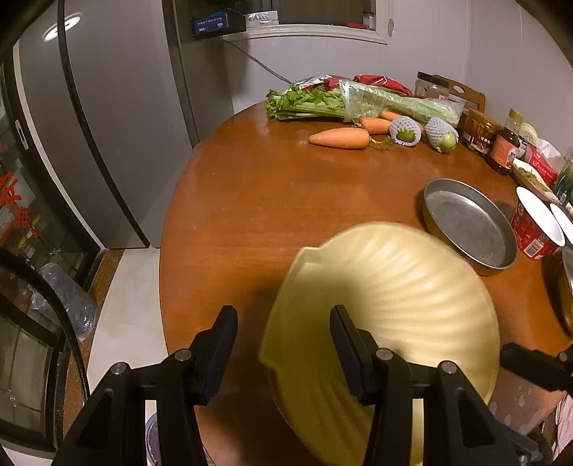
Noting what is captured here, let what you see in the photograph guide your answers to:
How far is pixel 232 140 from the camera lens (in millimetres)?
358

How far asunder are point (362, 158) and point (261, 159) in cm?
14.2

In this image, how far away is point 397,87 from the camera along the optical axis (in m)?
0.377

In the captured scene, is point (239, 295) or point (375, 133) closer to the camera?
point (239, 295)

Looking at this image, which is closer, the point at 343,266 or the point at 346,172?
the point at 343,266

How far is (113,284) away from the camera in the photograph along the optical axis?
102.6 centimetres

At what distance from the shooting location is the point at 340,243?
0.502ft

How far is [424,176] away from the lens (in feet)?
0.909

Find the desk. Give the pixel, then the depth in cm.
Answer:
(269, 200), 23.9 cm

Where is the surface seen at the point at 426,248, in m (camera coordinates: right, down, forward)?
(0.099, 0.009, 0.140)

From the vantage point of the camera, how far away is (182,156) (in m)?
0.759

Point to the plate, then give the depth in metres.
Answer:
(392, 308), 0.130 metres

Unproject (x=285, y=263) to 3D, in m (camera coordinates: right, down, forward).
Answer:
(-0.001, 0.025, 0.182)

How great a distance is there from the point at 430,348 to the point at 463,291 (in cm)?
4.5

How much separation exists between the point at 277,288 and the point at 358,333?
0.282ft

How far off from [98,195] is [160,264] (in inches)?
43.52

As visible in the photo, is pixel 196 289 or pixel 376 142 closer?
pixel 196 289

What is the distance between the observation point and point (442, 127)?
1.007ft

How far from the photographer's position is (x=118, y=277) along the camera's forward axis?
1060mm
